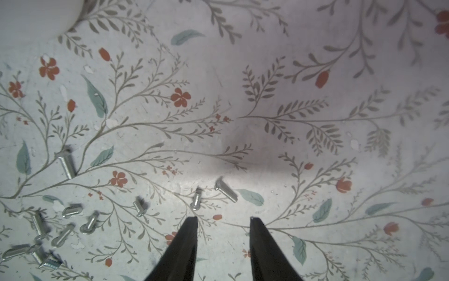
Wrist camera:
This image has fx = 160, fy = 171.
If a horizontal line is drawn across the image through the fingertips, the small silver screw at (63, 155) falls above it.
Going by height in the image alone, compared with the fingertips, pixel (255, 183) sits higher.
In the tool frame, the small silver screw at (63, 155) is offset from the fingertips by 5 inches left, 1 inch up and 2 inches forward.
